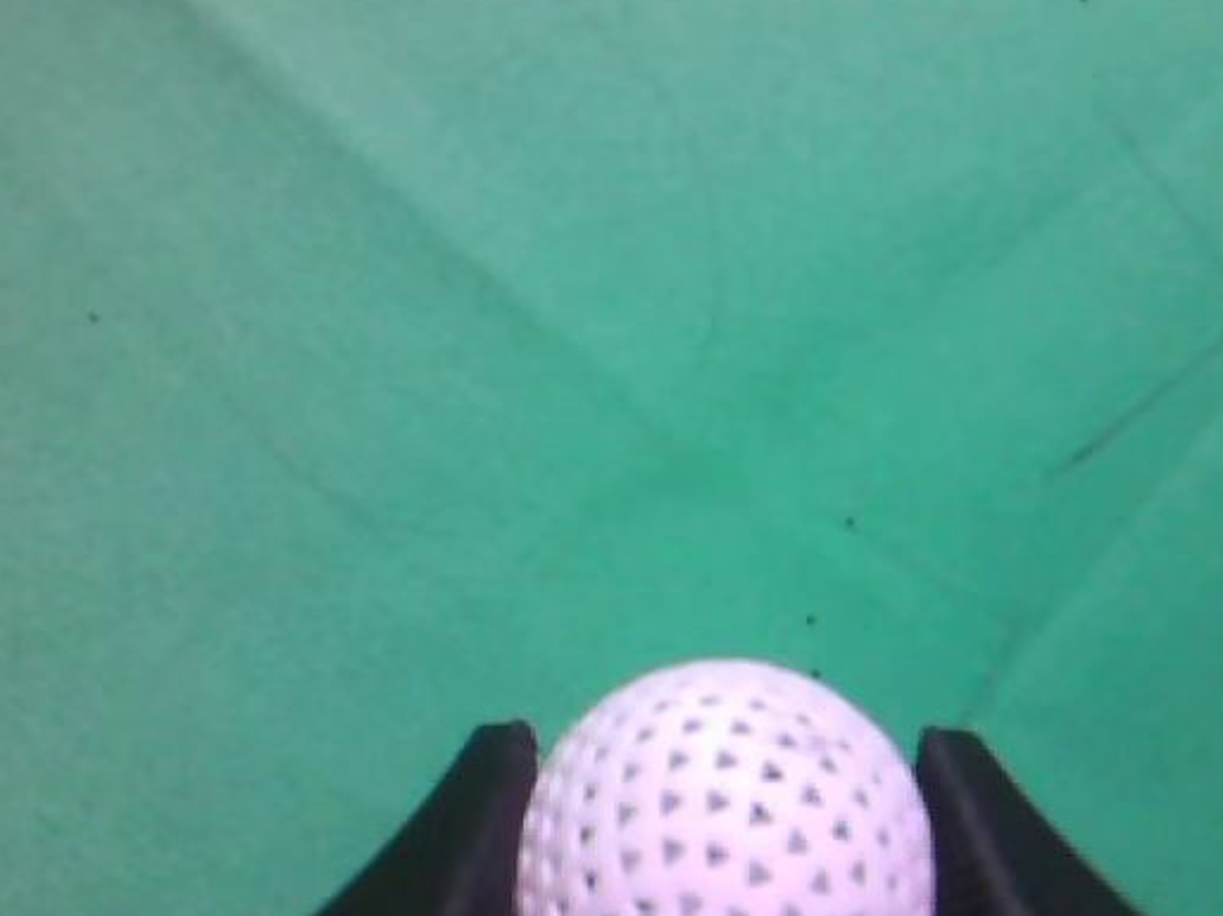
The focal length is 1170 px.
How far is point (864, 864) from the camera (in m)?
0.096
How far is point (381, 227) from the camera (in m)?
0.132
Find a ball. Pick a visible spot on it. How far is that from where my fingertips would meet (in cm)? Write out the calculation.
Where the fingertips would meet: at (732, 823), depth ≈ 12.0 cm
Ball: at (724, 874), depth ≈ 9.3 cm
Ahead = object depth − fingertip depth = 9.3 − 12.0 = -2.7 cm
Right of the fingertips ≈ -0.1 cm
Down from the fingertips ≈ -0.3 cm
Straight-line distance = √(ahead² + right² + down²) = √((-2.7)² + (-0.1)² + (-0.3)²) = 2.7 cm
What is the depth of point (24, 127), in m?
0.128
